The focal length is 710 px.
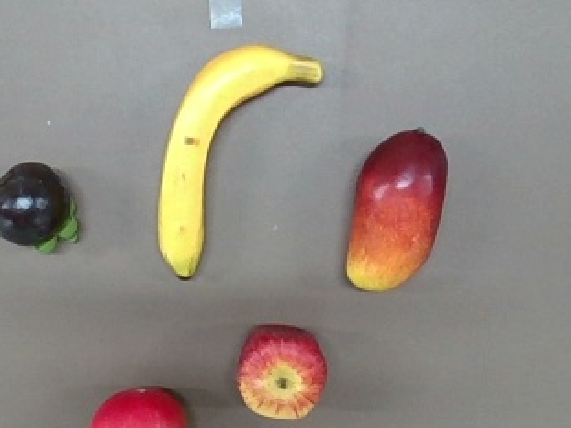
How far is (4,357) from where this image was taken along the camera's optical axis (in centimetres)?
56.0

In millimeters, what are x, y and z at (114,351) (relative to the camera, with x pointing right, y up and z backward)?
(-138, -111, -563)

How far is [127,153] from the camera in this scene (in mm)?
545

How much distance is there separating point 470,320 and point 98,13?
373 mm

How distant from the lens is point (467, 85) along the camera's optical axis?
21.65 inches

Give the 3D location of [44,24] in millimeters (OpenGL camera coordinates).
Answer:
(-184, 145, -530)

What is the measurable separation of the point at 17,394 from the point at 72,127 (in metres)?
0.222

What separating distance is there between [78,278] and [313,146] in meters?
0.212

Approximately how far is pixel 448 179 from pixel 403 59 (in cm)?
9.7

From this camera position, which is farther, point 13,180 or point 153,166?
point 153,166

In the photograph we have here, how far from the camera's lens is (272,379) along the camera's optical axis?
0.507 meters

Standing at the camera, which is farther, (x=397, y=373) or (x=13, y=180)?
(x=397, y=373)

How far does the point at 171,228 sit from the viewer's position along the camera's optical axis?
0.518m

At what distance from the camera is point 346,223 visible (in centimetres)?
55.9

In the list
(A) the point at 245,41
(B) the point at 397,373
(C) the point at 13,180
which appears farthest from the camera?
(B) the point at 397,373

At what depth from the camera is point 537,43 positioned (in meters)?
0.548

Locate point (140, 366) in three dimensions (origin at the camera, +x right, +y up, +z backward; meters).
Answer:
(-0.117, -0.123, -0.565)

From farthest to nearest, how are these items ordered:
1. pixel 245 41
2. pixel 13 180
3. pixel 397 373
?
1. pixel 397 373
2. pixel 245 41
3. pixel 13 180

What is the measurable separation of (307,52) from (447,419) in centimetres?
31.0

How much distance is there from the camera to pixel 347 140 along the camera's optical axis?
0.551m

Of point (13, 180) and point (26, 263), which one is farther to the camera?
point (26, 263)

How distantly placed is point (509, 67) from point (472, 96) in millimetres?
34

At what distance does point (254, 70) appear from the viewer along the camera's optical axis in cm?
51.2
